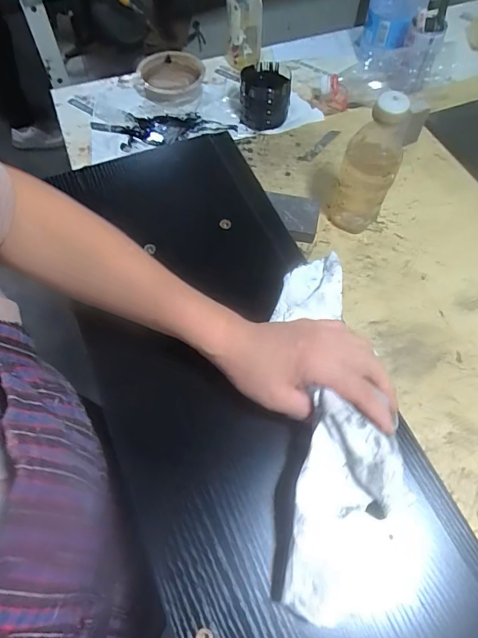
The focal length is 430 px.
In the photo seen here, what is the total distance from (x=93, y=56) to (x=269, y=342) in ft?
5.687

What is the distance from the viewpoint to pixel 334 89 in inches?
32.76

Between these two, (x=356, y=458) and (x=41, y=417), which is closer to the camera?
(x=41, y=417)

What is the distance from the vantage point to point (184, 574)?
0.309m

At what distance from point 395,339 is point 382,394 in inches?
10.28

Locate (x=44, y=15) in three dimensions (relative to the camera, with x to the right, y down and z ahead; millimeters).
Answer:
(-547, -852, 1201)

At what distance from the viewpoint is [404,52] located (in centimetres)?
74.5

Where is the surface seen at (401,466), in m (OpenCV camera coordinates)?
(0.123, 0.112, 0.324)

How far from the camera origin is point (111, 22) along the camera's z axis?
1251 millimetres

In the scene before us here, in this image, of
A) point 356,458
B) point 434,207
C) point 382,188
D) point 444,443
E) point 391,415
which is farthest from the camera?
point 434,207

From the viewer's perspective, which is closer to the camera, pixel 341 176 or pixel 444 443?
pixel 444 443

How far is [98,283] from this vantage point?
1.179 ft

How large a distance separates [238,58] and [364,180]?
1.729ft

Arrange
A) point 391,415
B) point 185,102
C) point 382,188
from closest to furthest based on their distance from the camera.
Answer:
point 391,415
point 382,188
point 185,102

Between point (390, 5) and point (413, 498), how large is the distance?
941 millimetres

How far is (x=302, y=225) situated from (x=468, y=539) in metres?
0.449

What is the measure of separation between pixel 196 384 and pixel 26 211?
0.203 metres

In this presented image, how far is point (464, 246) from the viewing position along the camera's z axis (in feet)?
2.125

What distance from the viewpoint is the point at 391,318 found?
0.587 m

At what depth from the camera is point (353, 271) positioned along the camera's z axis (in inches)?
24.74

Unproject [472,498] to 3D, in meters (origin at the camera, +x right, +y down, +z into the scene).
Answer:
(0.265, 0.204, 0.486)

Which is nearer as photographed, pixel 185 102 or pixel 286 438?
pixel 286 438

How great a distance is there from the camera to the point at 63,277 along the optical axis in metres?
0.359
